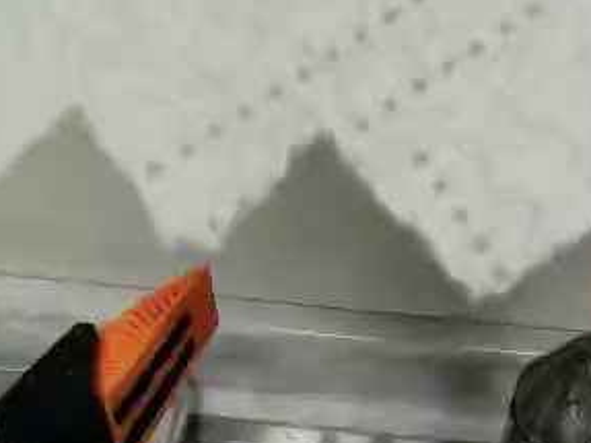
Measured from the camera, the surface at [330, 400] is 44.9 centimetres away.
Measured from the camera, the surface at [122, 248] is 41.4 centimetres away.
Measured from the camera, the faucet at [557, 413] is 24.5 centimetres away.
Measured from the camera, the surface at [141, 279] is 43.7 centimetres away.
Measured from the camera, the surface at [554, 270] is 33.4 centimetres away.
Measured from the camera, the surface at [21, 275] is 46.4 centimetres away.
